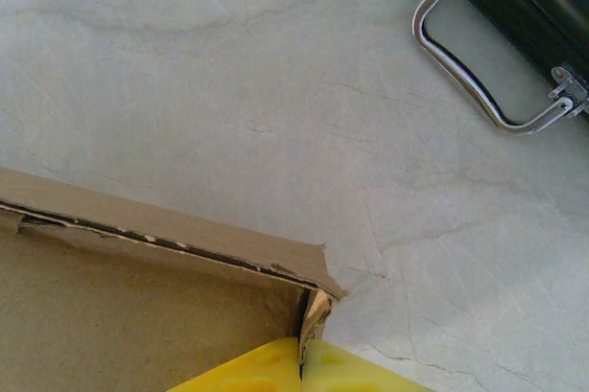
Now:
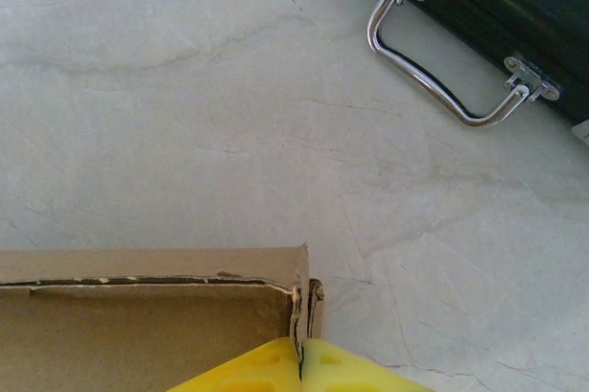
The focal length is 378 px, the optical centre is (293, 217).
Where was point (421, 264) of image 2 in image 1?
[436, 264]
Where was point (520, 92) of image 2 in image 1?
[563, 104]
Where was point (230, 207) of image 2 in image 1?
[252, 187]
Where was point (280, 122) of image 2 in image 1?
[311, 105]
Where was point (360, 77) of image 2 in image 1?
[398, 67]
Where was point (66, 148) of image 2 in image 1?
[86, 107]
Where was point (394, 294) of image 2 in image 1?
[406, 290]
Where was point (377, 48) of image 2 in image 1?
[421, 39]
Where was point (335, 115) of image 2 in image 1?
[368, 104]
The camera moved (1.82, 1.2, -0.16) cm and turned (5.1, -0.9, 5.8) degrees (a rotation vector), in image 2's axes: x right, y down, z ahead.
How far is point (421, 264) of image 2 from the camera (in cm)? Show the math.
In image 1: (436, 264)
Lens distortion: small
With the camera's turn undone = (436, 264) rotated by (-5.1, 0.9, -5.8) degrees = (451, 284)
Shift in x = 451 - 421 = 30 px
Pixels from centre = 451 - 293 = 158 px
Depth = (focal length * move right - pixels from centre * move ahead) / shift = (378 * 1.82 - 158 * (-0.16)) / 30 = (687.96 - (-25.28)) / 30 = 713.24 / 30 = 23.8 cm
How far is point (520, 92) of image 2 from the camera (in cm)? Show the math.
In image 1: (563, 104)
Lens distortion: small
With the camera's turn undone = (563, 104) rotated by (-5.1, 0.9, -5.8) degrees = (554, 112)
Shift in x = 554 - 520 = 34 px
Pixels from centre = 554 - 293 = 261 px
Depth = (focal length * move right - pixels from centre * move ahead) / shift = (378 * 1.82 - 261 * (-0.16)) / 34 = (687.96 - (-41.76)) / 34 = 729.72 / 34 = 21.5 cm
